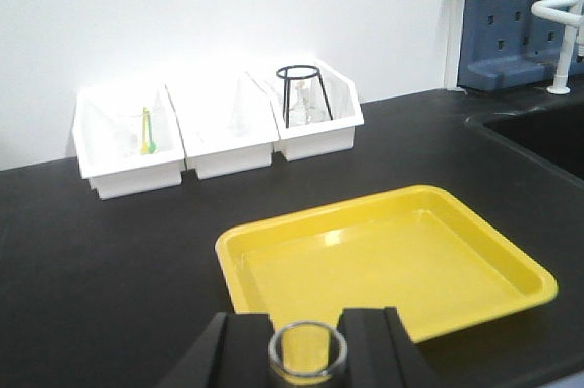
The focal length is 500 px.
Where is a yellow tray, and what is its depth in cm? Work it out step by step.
Location: (410, 249)
Opposite edges: (234, 306), (508, 241)
Size in the image = √((508 - 234)² + (306 - 241)²) = 282 px
True size ≈ 33.1 cm
Depth = focal length × true size / size in the image = 500 × 33.1 / 282 = 58.7 cm
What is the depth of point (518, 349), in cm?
50.6
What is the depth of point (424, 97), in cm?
113.0
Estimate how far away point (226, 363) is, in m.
0.100
